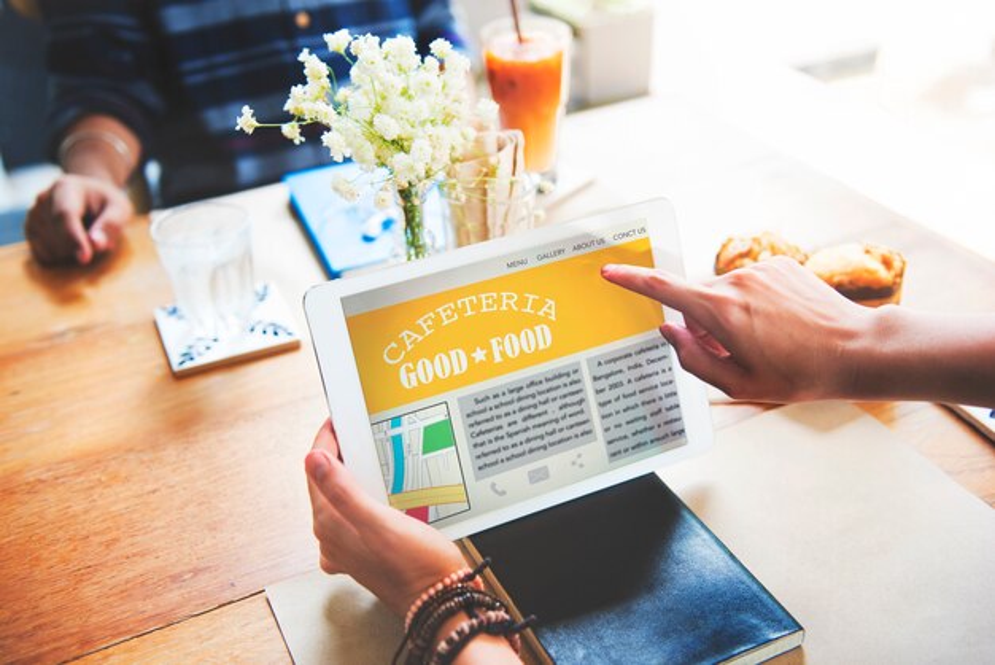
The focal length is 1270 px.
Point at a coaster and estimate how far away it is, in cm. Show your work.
Position in the image: (234, 349)
Endpoints: (162, 347), (294, 323)
Size in the image = √((294 − 162)² + (347 − 323)²) = 134 px
Real size ≈ 9.8 cm
Depth = focal length × real size / size in the image = 1270 × 9.8 / 134 = 92.9 cm
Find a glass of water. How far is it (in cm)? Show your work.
Position in the image: (209, 266)
Endpoints: (193, 204), (226, 336)
Size in the image = √((226 − 193)² + (336 − 204)²) = 136 px
Real size ≈ 9.8 cm
Depth = focal length × real size / size in the image = 1270 × 9.8 / 136 = 91.5 cm
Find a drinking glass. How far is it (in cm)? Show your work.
Position in the image: (530, 83)
Endpoints: (522, 18), (544, 178)
Size in the image = √((544 − 522)² + (178 − 18)²) = 162 px
Real size ≈ 13.4 cm
Depth = focal length × real size / size in the image = 1270 × 13.4 / 162 = 105.0 cm
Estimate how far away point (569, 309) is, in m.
0.770
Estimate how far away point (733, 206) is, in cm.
104.9
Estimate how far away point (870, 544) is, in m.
0.750
